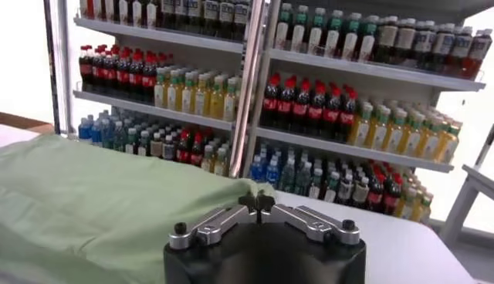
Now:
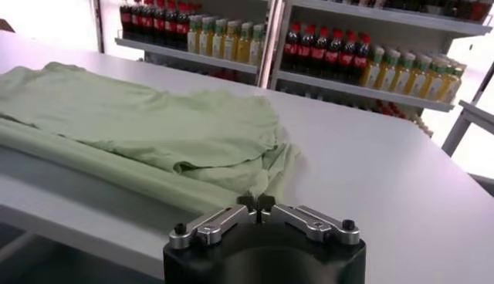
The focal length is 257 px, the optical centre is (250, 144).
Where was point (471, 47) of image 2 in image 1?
[463, 102]
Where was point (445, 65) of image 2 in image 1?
[440, 122]
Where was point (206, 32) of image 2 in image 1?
[175, 86]
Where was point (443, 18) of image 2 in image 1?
[431, 73]
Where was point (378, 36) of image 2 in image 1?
[363, 91]
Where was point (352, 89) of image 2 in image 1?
[339, 148]
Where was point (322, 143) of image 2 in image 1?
out of view
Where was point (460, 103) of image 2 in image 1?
[463, 167]
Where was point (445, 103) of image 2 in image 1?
[444, 163]
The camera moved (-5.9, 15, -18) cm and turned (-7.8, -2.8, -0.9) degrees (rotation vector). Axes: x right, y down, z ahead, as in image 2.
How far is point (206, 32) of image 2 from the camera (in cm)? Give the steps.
In image 1: (175, 86)
Lens distortion: small
Corrected for the turn = (175, 86) rotated by (7.8, 2.8, 0.9) degrees = (187, 48)
Parallax in x = 187 - 206 = -19 px
Pixels from centre = 187 - 250 = -63 px
Depth = (focal length * move right - pixels from centre * move ahead) / parallax = (257 * (-5.9) - (-63) * (-18)) / (-19) = (-1516.3 - 1134) / (-19) = -2650.3 / (-19) = 139.5 cm
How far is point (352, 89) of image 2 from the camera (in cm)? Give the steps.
In image 1: (339, 148)
Lens distortion: small
Corrected for the turn = (339, 148) rotated by (7.8, 2.8, 0.9) degrees = (354, 114)
Parallax in y = 114 - 89 = 25 px
Pixels from centre = 114 - 144 = -30 px
Depth = (focal length * move down - pixels from centre * move ahead) / parallax = (257 * 15 - (-30) * (-18)) / 25 = (3855 - 540) / 25 = 3315 / 25 = 132.6 cm
